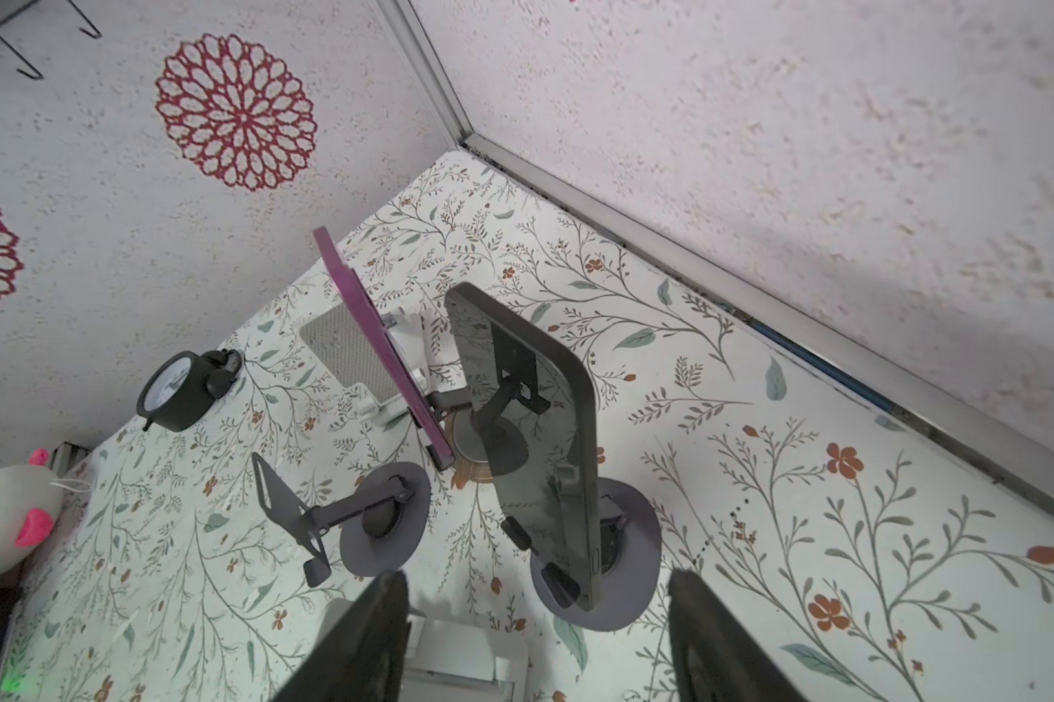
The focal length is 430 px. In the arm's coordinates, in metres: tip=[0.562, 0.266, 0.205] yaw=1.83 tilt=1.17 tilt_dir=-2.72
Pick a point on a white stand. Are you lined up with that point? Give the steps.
White stand: at (466, 667)
Going straight down, the gripper lands at: (659, 663)
Error right in the picture ≈ -0.103 m
Error up in the picture ≈ 0.000 m
Picture right, in the arm's axes = (cos(yaw), sin(yaw)) = (cos(1.83), sin(1.83)) = (-0.256, 0.967)
Picture up, in the arm's axes = (-sin(yaw), cos(yaw)) = (-0.967, -0.256)
Move = error right × picture right + error up × picture up = -0.103 × (-0.256, 0.967) + 0.000 × (-0.967, -0.256) = (0.026, -0.100) m
New position = tip + move = (0.562, 0.266) + (0.026, -0.100) = (0.588, 0.166) m
Length of the move = √(0.026² + (-0.100)²) = 0.103 m
Lined up (within 0.02 m)? 0.103 ≥ 0.02, so no
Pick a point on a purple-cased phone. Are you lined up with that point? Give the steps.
Purple-cased phone: at (359, 304)
Going straight down, the gripper lands at: (659, 663)
Error right in the picture ≈ -0.093 m
Error up in the picture ≈ 0.125 m
Picture right, in the arm's axes = (cos(yaw), sin(yaw)) = (cos(1.83), sin(1.83)) = (-0.256, 0.967)
Picture up, in the arm's axes = (-sin(yaw), cos(yaw)) = (-0.967, -0.256)
Move = error right × picture right + error up × picture up = -0.093 × (-0.256, 0.967) + 0.125 × (-0.967, -0.256) = (-0.097, -0.122) m
New position = tip + move = (0.562, 0.266) + (-0.097, -0.122) = (0.465, 0.144) m
Length of the move = √((-0.097)² + (-0.122)²) = 0.156 m
Lined up (within 0.02 m)? 0.156 ≥ 0.02, so no
